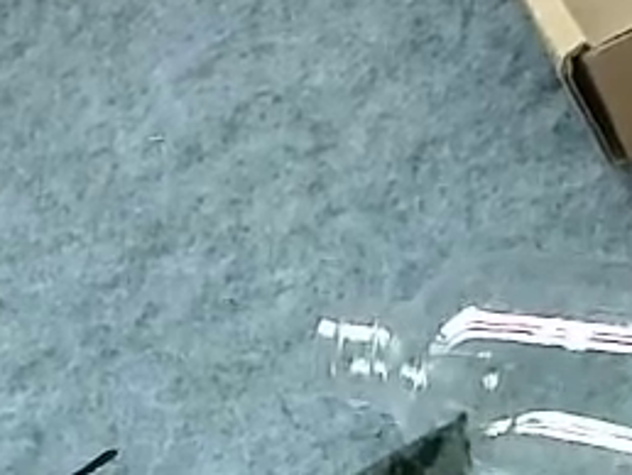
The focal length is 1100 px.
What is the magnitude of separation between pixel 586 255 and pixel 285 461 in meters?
0.07

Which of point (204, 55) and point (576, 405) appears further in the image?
point (204, 55)

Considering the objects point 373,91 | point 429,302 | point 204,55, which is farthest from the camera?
point 204,55

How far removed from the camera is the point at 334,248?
0.23m

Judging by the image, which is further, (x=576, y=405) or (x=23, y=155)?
(x=23, y=155)

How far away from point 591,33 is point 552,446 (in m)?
0.08

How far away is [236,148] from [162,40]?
0.123 feet

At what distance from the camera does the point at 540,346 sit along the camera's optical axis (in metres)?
0.20

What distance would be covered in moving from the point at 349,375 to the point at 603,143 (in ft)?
0.22

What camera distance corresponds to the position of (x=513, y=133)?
218 mm

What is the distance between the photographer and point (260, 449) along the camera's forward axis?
0.720ft

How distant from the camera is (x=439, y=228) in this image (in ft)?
0.71

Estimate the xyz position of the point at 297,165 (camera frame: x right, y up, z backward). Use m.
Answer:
(-0.004, 0.015, -0.239)

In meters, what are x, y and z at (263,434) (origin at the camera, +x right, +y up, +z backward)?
(-0.010, -0.039, -0.220)

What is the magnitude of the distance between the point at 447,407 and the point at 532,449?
0.73 inches

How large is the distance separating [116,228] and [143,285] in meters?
0.02

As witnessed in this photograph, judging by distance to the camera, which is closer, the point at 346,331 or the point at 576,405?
the point at 576,405

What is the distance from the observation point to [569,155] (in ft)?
0.69

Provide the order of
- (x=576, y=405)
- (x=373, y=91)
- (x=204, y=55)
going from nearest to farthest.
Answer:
(x=576, y=405)
(x=373, y=91)
(x=204, y=55)

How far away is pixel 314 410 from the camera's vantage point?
0.711 ft

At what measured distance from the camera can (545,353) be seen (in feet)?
0.65

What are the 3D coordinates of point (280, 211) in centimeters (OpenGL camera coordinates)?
(-0.7, 0.5, -23.6)

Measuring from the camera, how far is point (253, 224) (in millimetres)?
238
